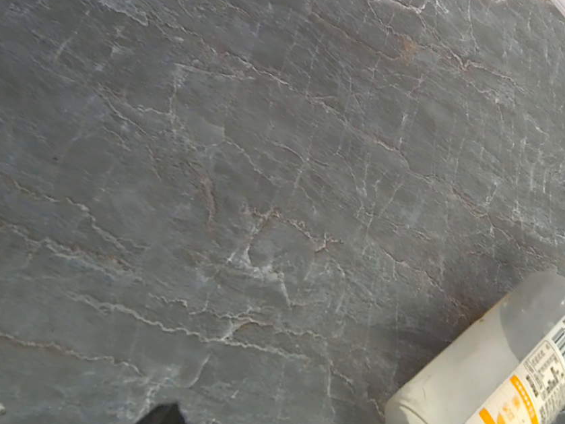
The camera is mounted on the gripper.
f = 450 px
the orange label at pixel column 489, row 406 depth value (mm) = 191
d(pixel column 555, row 38, the orange label at pixel column 489, row 406) (mm) = 294
pixel column 171, row 396 distance from viewpoint (mm) = 209
pixel column 34, row 170 distance to camera (mm) = 208
